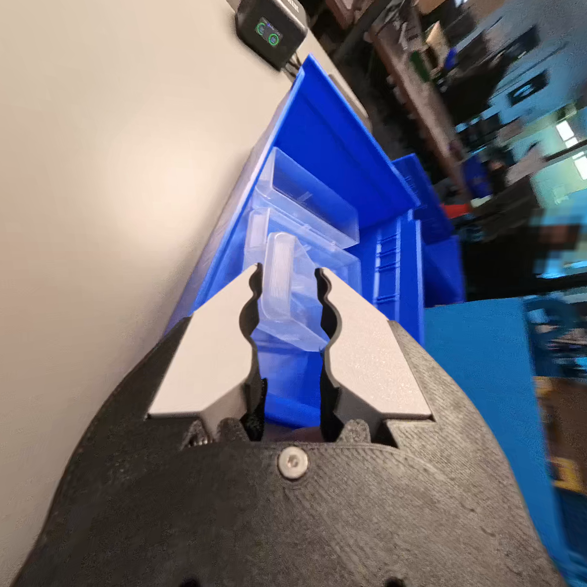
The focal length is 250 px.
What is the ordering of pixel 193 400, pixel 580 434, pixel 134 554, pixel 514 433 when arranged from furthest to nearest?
pixel 580 434 → pixel 514 433 → pixel 193 400 → pixel 134 554

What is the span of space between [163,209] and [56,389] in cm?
14.5

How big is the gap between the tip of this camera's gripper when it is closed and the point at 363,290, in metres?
0.187

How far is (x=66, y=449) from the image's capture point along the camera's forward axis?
0.141 m

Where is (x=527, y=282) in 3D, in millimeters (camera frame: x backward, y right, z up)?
(-982, 934, 46)

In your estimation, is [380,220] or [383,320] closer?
[383,320]

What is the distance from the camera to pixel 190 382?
0.231 ft

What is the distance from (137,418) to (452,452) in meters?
0.076

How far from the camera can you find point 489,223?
1.433m

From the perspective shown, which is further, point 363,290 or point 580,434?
point 580,434

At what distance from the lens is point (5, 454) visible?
126 millimetres

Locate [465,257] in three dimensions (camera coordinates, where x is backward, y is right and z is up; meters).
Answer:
(-1.725, 1.207, 0.252)

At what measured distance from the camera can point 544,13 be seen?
4471mm

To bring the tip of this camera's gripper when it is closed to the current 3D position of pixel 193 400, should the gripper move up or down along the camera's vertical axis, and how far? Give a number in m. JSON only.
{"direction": "down", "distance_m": 0.043}

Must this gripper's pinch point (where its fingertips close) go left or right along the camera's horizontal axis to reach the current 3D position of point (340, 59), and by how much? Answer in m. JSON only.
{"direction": "right", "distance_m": 0.093}

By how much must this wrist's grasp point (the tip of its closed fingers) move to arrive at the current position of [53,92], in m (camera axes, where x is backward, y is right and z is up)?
(-0.022, -0.169, 0.128)

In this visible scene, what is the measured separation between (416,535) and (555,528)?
418mm

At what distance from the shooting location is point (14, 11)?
16.9cm

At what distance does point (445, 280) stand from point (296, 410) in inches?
18.33

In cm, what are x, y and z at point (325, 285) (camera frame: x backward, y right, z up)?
(-12.2, 1.6, 0.4)

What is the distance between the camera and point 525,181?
1286mm

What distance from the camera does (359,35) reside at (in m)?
0.456

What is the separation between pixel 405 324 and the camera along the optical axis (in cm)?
25.7

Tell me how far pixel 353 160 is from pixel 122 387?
318mm

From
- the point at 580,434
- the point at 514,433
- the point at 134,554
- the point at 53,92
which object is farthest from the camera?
the point at 580,434

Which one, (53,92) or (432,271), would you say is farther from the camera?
(432,271)
